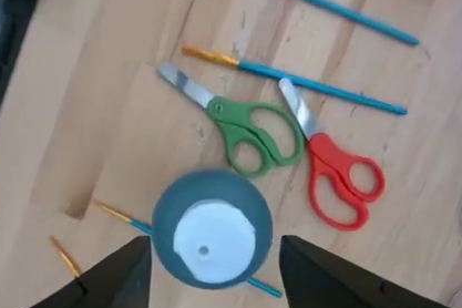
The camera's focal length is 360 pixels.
1. how far sideways is the green scissors at pixel <250, 136> from the tool tip
4.1 cm to the right
2. How far must I push the gripper forward so the fingertips line up with the dark bottle at pixel <211, 242>?
roughly 1.0 cm
3. How far in the gripper's pointing direction does the green scissors at pixel <250, 136> lie beyond the fingertips?
roughly 16.4 cm
